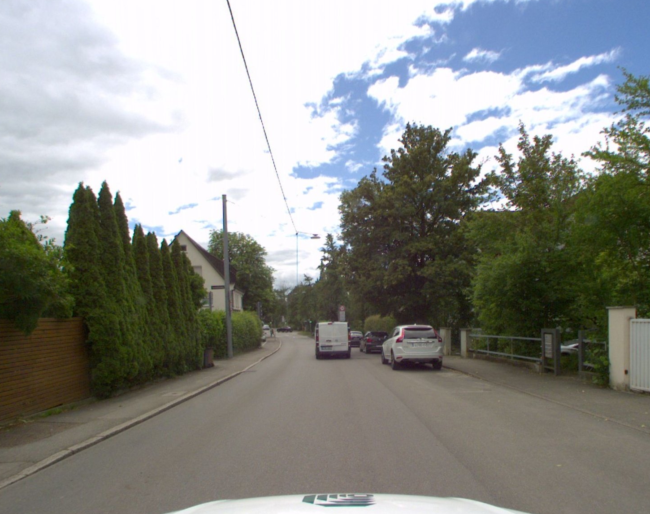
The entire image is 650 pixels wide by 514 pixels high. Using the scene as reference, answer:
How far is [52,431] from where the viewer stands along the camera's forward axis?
6826 millimetres

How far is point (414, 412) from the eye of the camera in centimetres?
761

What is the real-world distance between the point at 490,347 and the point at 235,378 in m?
11.1

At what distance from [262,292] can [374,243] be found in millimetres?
33650

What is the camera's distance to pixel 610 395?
336 inches

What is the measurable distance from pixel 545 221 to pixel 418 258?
13721 mm

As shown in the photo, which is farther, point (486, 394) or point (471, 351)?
point (471, 351)

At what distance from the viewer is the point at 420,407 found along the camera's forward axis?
804 centimetres

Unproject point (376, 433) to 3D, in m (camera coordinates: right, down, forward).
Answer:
(0.75, 2.53, 6.02)

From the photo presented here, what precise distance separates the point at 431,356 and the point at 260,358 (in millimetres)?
11954

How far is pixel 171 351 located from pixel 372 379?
21.6 feet

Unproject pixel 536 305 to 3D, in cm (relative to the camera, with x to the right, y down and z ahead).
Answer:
(662, 152, 1343)

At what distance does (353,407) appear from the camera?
805cm

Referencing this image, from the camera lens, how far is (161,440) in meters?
6.20

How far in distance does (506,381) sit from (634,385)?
2.91m

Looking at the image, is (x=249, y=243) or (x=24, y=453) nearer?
(x=24, y=453)

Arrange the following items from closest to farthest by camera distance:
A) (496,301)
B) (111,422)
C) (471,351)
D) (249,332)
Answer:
1. (111,422)
2. (496,301)
3. (471,351)
4. (249,332)

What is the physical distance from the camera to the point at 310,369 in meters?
16.4

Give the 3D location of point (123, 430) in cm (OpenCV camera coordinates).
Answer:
(-337, 284, 695)

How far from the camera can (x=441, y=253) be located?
95.5ft

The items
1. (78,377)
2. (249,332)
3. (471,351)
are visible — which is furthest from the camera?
(249,332)

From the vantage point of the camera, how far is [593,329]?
36.0ft

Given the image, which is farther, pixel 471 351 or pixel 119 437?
pixel 471 351
